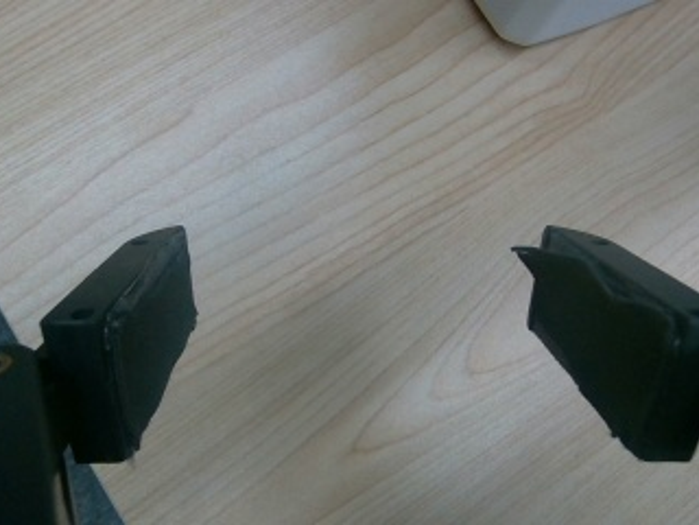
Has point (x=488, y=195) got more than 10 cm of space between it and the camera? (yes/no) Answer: yes
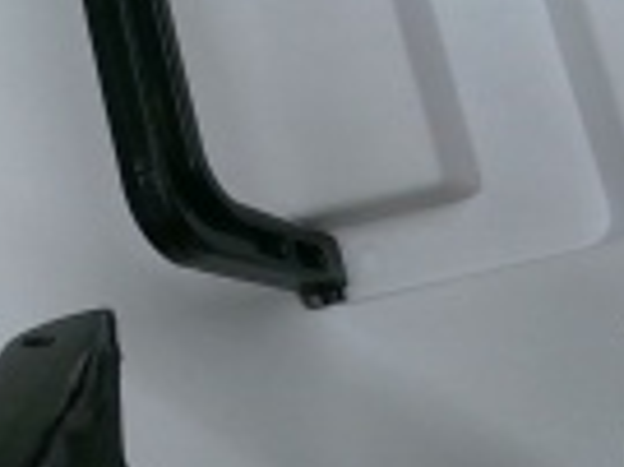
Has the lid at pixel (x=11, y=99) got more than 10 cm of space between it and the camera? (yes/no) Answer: yes
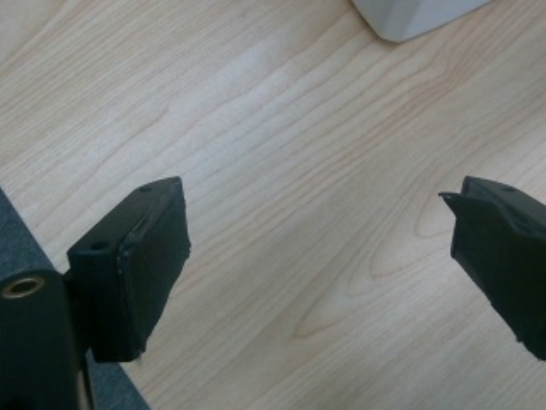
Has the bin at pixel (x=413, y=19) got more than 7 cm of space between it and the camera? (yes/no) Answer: yes
